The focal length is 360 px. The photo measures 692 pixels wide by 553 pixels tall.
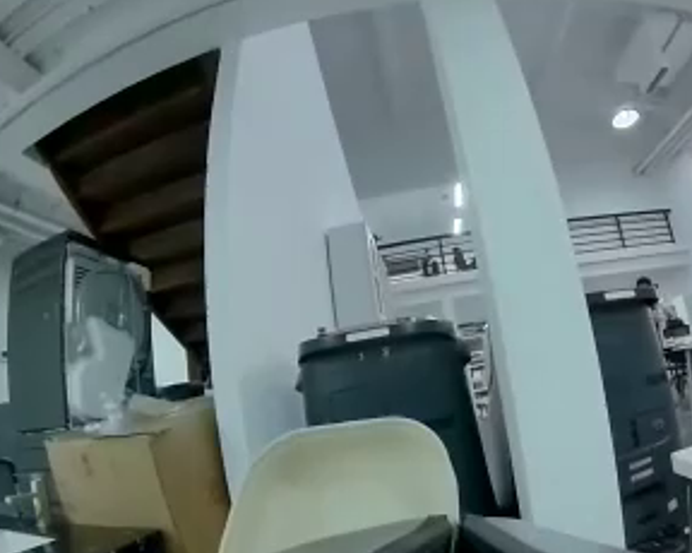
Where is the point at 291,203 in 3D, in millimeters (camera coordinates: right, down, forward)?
(-280, -375, 1924)

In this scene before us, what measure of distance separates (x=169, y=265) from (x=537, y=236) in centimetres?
263.3

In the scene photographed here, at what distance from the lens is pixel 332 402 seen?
1100 mm

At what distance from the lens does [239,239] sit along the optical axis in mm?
1317

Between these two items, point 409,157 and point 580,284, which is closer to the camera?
point 580,284

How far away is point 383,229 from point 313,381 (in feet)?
16.853

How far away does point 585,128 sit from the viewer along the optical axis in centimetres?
487.5

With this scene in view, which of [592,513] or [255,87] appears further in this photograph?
[255,87]

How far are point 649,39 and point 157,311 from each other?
6340 mm

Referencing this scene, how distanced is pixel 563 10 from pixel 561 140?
7.266ft

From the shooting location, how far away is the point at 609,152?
5096 millimetres

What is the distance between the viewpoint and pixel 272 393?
1.284 meters

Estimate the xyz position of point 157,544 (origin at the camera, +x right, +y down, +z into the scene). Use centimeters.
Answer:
(-55.0, 67.7, 81.1)

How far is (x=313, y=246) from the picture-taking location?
85.21 inches

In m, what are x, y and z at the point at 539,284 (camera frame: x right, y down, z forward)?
(0.427, 0.010, 0.733)

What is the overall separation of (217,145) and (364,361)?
96.8 cm

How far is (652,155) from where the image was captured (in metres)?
4.528

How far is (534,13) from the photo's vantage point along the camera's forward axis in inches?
138.56

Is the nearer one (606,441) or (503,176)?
(606,441)

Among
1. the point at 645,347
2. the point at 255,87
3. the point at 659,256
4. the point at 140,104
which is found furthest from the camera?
the point at 659,256

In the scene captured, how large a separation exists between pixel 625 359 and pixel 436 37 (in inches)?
46.51

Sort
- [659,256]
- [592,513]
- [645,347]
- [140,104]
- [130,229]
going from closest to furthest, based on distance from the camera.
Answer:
[592,513] → [645,347] → [140,104] → [130,229] → [659,256]

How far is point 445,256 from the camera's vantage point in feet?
18.530
